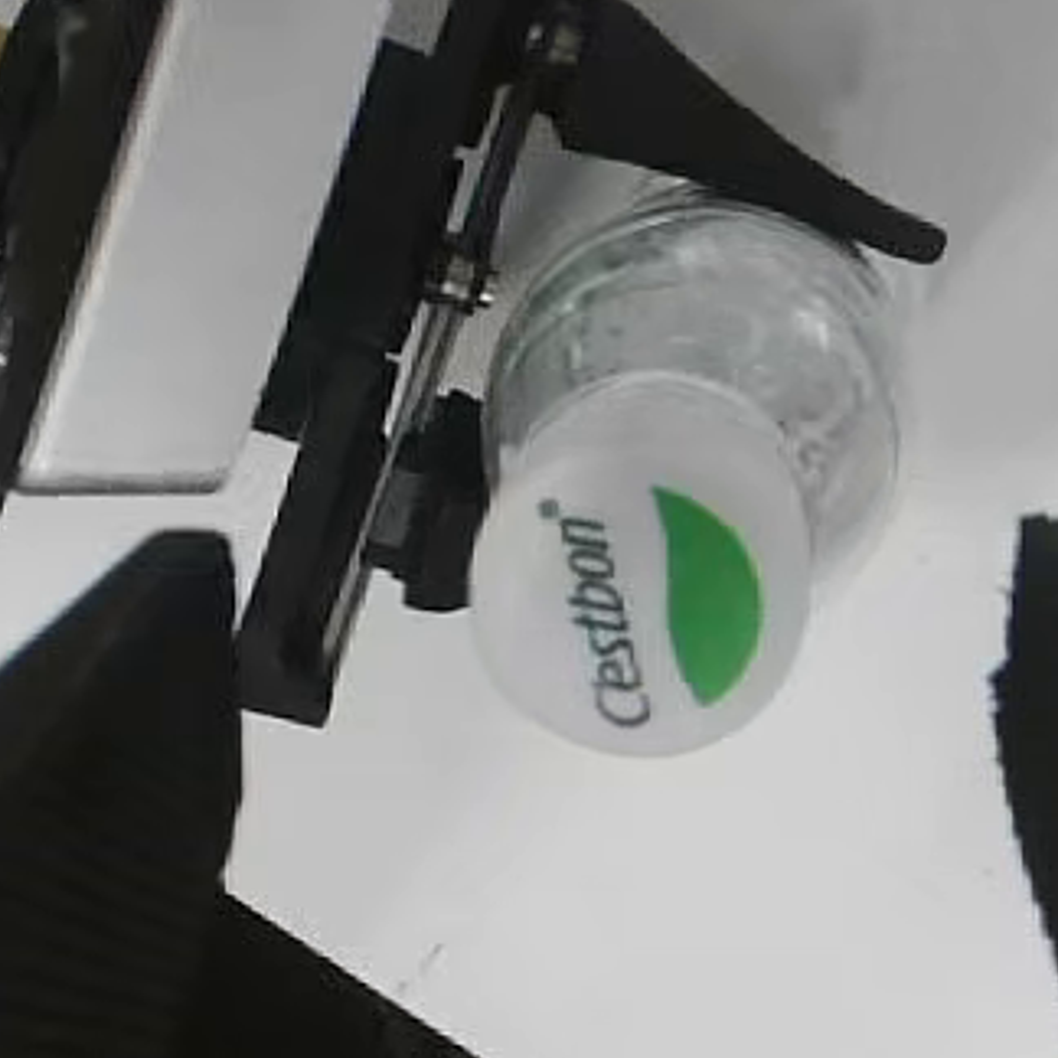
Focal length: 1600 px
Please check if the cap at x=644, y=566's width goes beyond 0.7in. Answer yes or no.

Yes

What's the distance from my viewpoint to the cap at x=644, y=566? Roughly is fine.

6in

